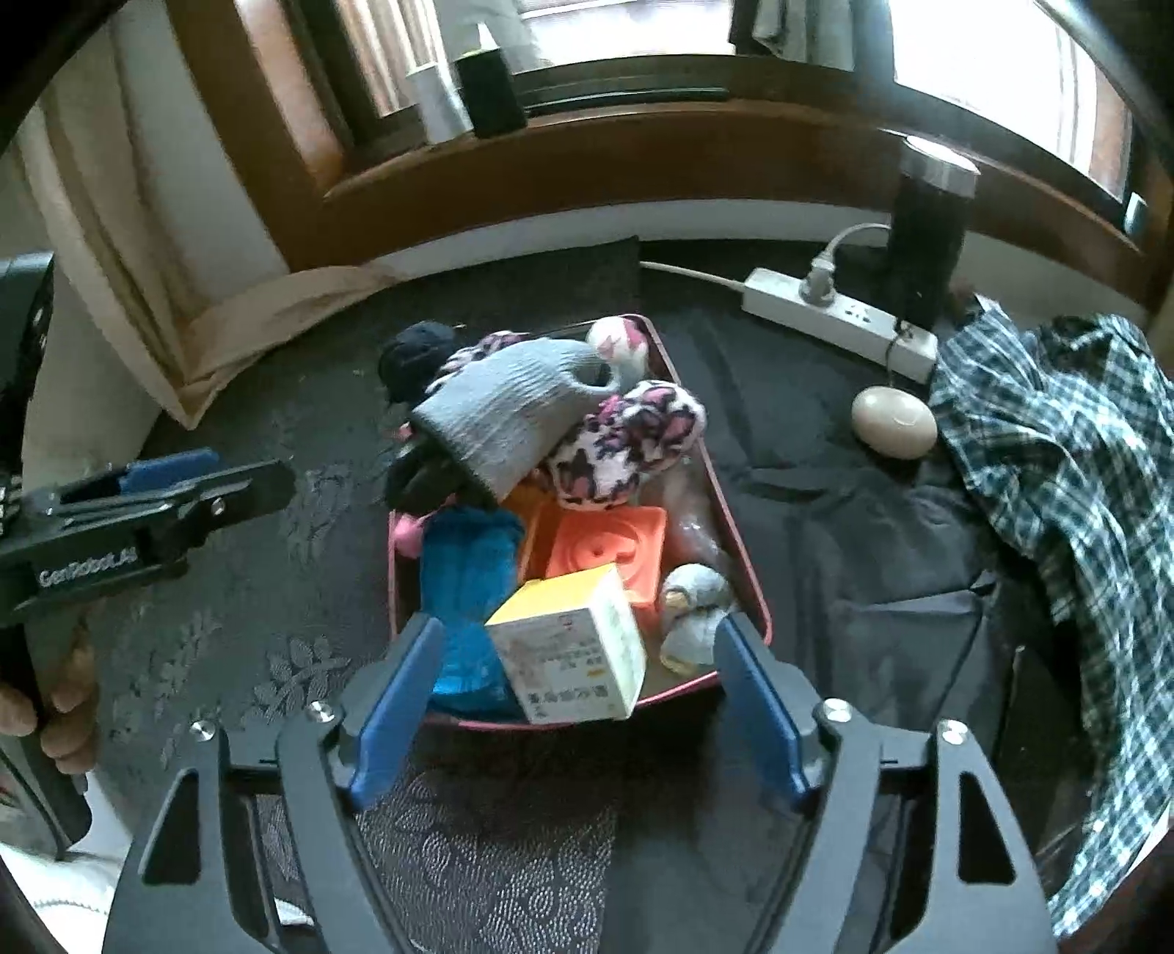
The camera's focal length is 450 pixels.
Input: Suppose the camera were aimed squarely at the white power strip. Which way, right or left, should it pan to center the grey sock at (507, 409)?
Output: Left.
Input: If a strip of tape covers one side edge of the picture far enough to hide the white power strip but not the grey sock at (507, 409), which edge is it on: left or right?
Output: Right.
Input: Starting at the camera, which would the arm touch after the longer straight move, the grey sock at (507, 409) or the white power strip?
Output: The white power strip.
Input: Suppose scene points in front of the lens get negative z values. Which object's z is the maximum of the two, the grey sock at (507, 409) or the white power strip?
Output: The grey sock.
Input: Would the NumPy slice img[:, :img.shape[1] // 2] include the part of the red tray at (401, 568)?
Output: Yes.
